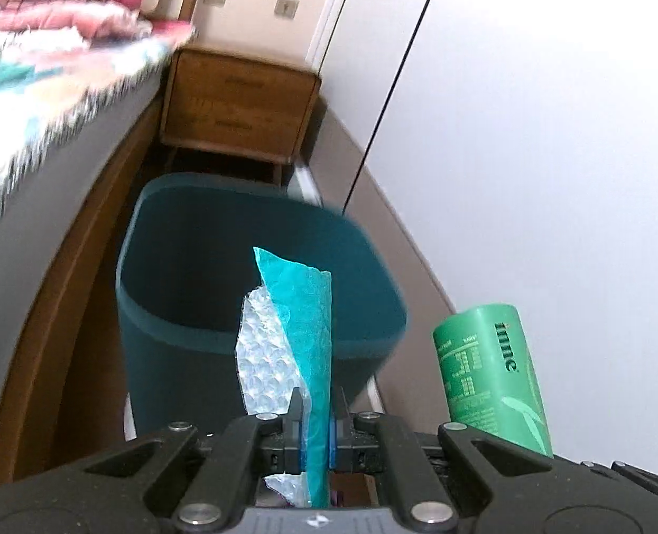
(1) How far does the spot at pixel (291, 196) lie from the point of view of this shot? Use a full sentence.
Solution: From the viewpoint of this photo, the spot at pixel (291, 196) is 416 millimeters away.
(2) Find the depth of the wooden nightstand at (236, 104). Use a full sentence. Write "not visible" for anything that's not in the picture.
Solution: In camera coordinates, the wooden nightstand at (236, 104) has a depth of 1172 millimeters.
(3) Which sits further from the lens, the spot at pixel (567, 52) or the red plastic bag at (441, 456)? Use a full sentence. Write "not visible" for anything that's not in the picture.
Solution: not visible
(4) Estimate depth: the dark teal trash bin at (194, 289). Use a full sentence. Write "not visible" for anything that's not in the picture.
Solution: The dark teal trash bin at (194, 289) lies at roughly 437 millimeters from the camera.
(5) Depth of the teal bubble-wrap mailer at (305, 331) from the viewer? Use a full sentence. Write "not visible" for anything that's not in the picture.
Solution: The teal bubble-wrap mailer at (305, 331) appears at a camera distance of 127 millimeters.
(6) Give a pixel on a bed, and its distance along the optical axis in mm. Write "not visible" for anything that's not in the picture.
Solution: (3, 125), 310 millimeters
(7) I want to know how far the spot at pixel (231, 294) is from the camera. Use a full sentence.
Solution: The depth of the spot at pixel (231, 294) is 462 millimeters.
